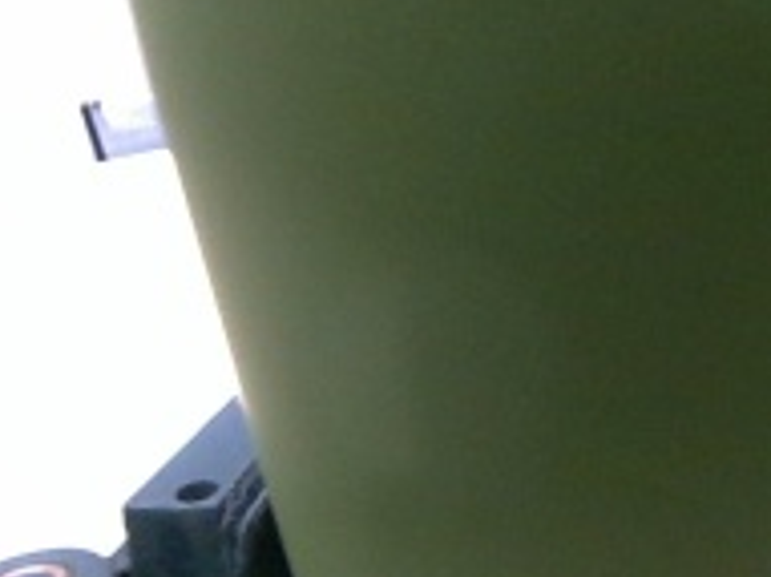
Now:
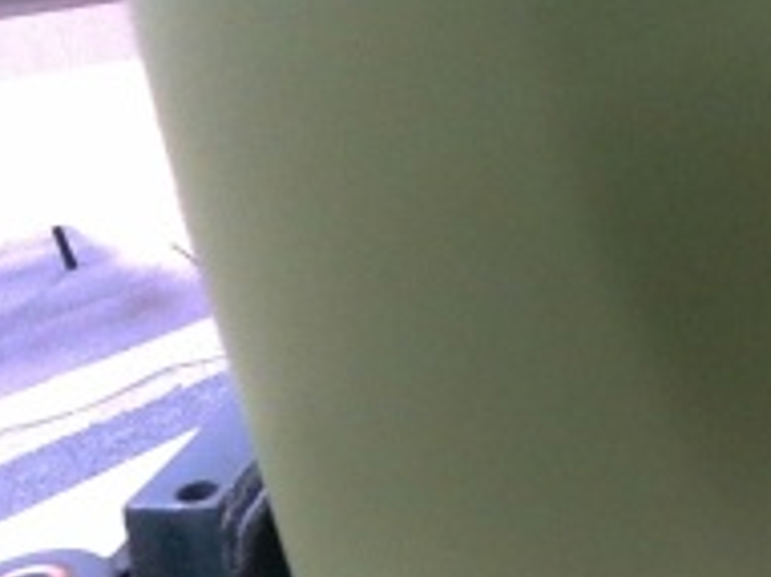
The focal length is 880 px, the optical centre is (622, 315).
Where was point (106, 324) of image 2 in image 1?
hidden
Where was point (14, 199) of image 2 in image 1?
hidden
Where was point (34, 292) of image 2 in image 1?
hidden
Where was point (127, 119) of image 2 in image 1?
out of view
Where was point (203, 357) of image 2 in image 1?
hidden
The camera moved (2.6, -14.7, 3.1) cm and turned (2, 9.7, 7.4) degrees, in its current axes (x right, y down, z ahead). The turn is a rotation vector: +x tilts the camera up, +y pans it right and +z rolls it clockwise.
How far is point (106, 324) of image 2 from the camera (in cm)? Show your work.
In image 1: hidden, so can't triangulate
Depth by eye ≈ 177.5 cm
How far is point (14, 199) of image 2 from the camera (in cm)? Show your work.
In image 1: hidden, so can't triangulate
Depth by eye ≈ 137.6 cm
